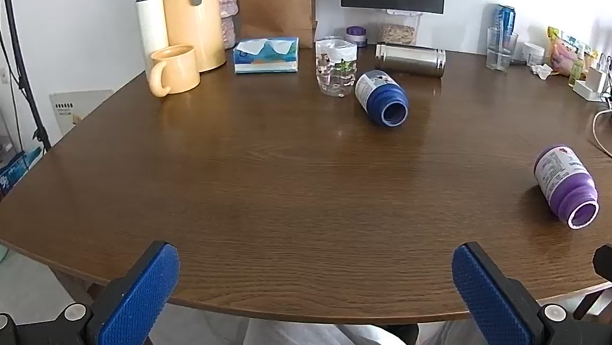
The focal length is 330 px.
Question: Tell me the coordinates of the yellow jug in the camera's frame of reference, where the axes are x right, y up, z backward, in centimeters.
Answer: (-25.3, 28.8, -58.6)

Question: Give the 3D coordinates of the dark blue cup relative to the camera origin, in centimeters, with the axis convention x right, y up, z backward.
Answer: (9.3, 6.9, -42.9)

